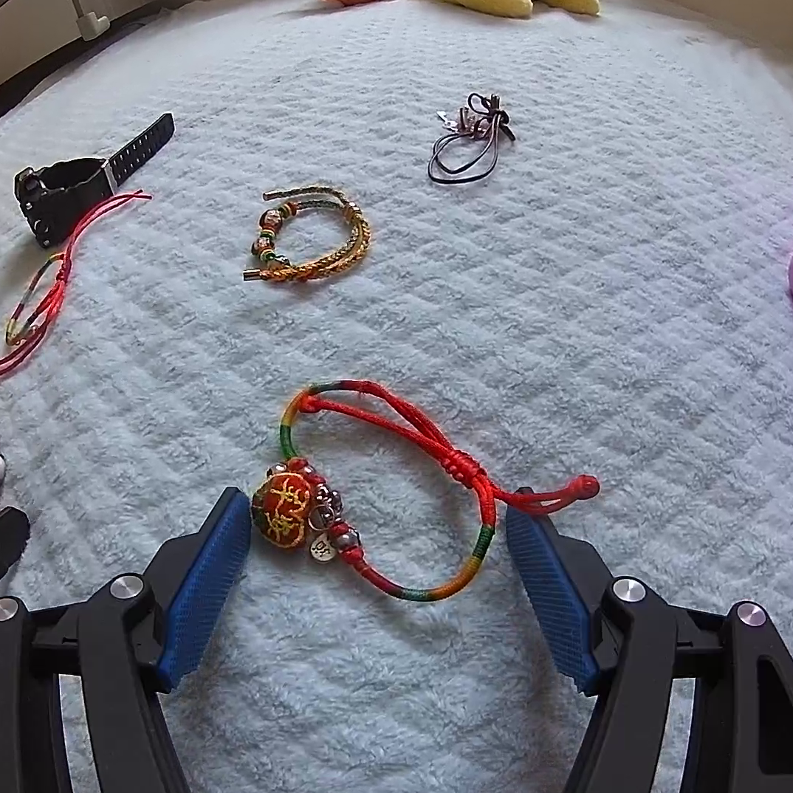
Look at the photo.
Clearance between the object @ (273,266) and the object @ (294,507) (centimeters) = 4.8
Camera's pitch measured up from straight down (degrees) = 30
